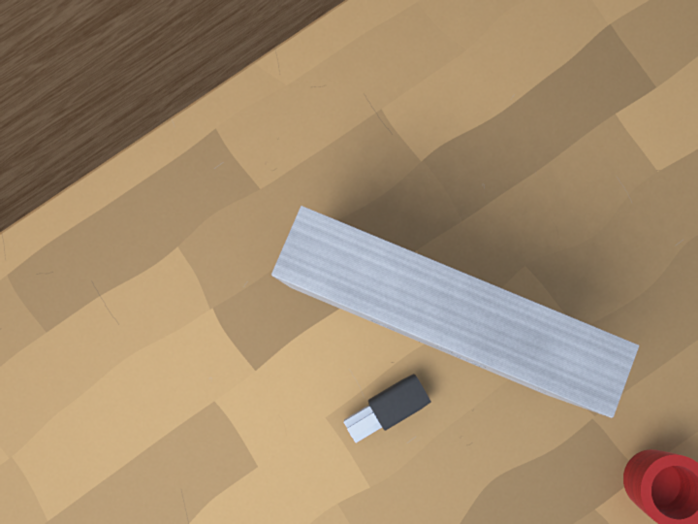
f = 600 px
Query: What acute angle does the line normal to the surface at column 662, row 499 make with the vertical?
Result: 1°.
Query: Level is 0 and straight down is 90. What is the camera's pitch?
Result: 84°.
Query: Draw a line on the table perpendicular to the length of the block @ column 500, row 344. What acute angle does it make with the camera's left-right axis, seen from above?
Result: 69°.
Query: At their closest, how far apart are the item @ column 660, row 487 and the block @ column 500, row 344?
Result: 0.050 m.
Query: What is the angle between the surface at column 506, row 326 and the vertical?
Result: 90°.
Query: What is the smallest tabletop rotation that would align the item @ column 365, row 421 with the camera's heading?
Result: 58°.
